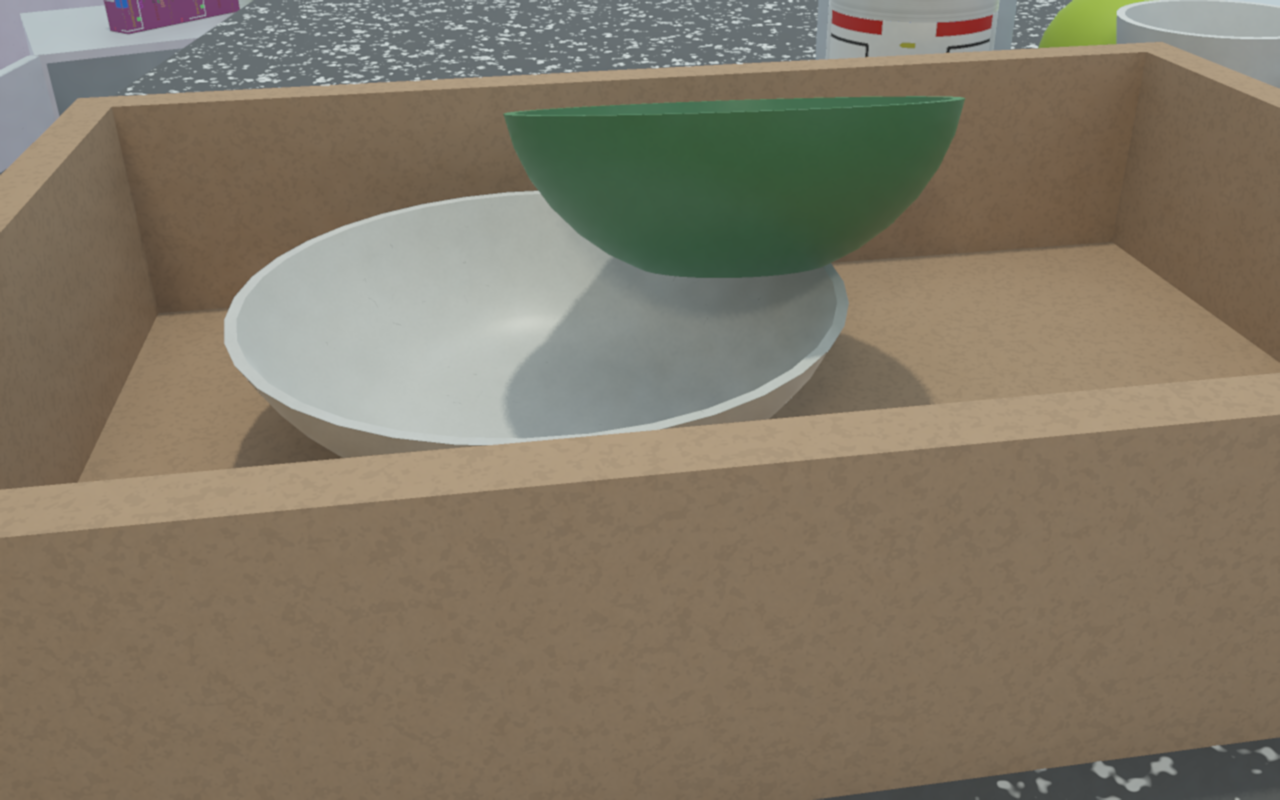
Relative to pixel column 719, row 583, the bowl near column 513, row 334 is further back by 18.4 centimeters.
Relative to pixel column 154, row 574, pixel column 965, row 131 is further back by 25.1 centimeters.
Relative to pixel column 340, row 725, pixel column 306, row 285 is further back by 15.1 centimeters.
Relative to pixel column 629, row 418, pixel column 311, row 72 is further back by 39.8 centimeters.
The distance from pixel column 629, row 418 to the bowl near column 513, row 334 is 6.2 centimeters.
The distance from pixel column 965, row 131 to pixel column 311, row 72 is 45.4 centimeters.
